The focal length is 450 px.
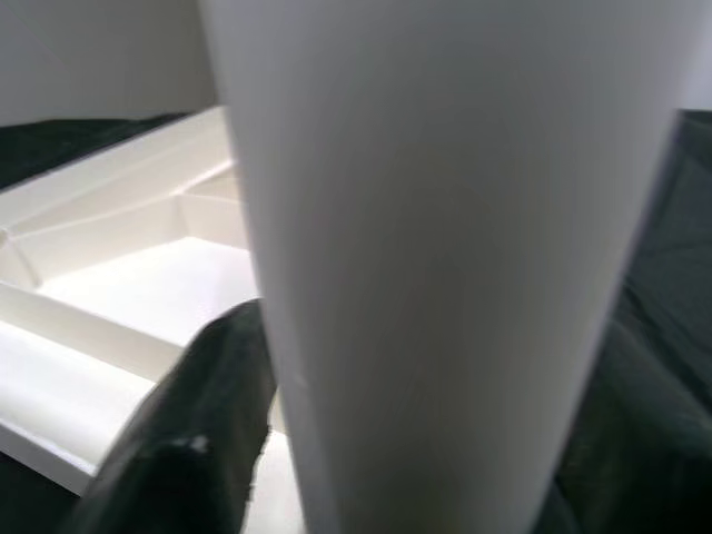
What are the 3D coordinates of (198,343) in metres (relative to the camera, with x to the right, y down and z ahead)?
(-0.026, 0.013, 0.073)

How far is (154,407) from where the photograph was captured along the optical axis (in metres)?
0.063

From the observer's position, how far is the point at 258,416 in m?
0.070

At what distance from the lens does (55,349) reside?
17.2 centimetres

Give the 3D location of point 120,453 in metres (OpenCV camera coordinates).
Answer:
(-0.033, 0.027, 0.062)

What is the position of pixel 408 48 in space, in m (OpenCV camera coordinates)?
(0.006, -0.025, 0.052)

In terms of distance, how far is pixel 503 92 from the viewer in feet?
0.181

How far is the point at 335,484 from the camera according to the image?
0.223ft

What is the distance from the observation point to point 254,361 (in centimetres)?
7.1

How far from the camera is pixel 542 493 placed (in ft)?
0.218

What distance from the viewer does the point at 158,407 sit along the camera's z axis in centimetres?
6.3

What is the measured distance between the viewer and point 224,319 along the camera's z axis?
0.077 meters
